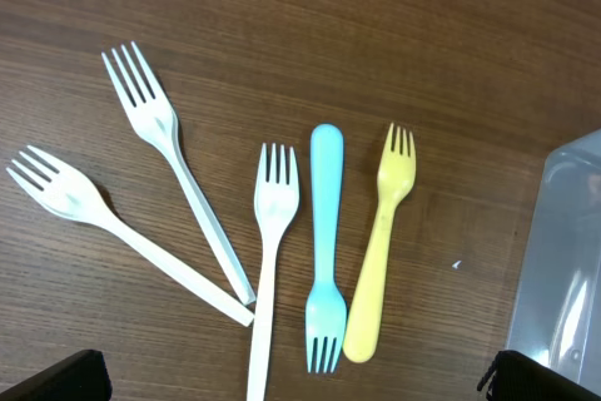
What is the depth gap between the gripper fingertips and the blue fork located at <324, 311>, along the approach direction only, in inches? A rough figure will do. Around 5 inches
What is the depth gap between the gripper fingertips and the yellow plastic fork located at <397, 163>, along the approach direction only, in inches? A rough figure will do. Around 7 inches
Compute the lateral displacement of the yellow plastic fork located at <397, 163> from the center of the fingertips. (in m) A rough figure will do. Right by 0.06 metres
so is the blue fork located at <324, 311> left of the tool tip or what No
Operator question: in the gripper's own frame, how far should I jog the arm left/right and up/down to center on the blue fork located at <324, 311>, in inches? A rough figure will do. Right by 1 inch and down by 3 inches
